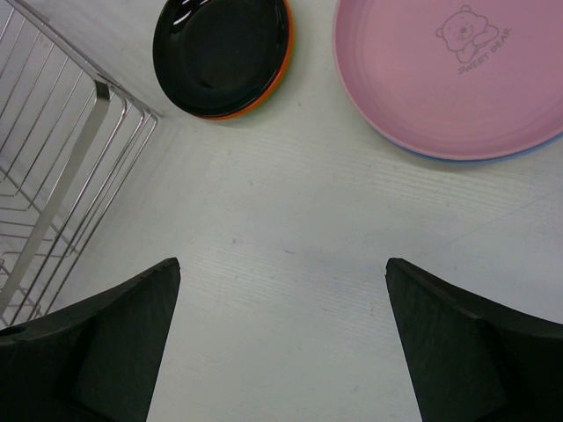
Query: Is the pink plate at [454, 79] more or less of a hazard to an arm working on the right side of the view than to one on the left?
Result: More.
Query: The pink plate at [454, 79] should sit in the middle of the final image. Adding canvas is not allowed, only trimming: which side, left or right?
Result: Left.
